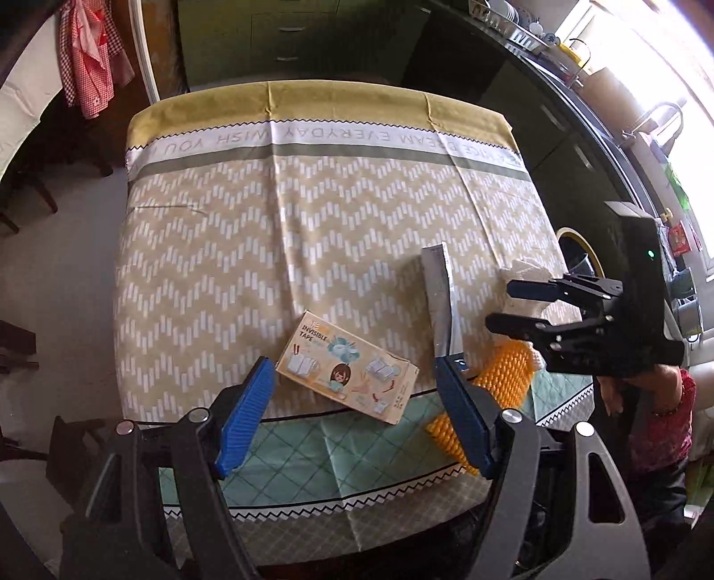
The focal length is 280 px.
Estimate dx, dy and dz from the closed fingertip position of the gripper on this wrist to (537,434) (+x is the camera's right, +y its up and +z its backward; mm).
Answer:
(57, -9, 68)

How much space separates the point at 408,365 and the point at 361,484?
0.386 ft

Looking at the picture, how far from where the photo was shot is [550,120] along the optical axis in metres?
0.60

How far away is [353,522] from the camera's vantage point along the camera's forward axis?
185 millimetres

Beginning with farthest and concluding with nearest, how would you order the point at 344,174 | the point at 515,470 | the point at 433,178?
1. the point at 433,178
2. the point at 344,174
3. the point at 515,470

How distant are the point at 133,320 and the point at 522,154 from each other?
1137mm

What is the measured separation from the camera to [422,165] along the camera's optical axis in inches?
12.76

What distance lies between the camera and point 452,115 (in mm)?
368

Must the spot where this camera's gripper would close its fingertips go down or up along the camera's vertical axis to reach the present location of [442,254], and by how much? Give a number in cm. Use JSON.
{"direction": "up", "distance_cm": 6.9}

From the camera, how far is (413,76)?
3.841 ft

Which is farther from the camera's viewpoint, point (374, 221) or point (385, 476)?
point (374, 221)

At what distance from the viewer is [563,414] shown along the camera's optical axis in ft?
0.87

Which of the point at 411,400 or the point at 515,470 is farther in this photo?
the point at 411,400

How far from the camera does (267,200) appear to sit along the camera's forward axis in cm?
26.1

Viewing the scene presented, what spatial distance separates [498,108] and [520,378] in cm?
105.2

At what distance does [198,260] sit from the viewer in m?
0.23

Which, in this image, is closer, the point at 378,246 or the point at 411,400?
the point at 411,400

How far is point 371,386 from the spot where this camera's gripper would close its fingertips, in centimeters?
9.6

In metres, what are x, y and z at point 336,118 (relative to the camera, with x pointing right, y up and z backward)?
(-0.025, 0.237, -0.321)

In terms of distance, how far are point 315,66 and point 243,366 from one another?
186.3 cm

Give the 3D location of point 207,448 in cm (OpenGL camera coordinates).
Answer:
(-4.6, -4.8, -6.6)

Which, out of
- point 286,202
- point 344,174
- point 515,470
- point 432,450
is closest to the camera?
point 515,470

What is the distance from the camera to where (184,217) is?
0.774 ft

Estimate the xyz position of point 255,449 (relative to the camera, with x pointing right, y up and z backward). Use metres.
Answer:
(-0.082, -0.131, -0.191)

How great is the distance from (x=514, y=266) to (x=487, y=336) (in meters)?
0.09

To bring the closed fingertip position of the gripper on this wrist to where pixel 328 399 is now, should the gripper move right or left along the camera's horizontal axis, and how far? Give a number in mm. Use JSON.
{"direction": "left", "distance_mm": 21}

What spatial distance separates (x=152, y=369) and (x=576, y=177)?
1060mm
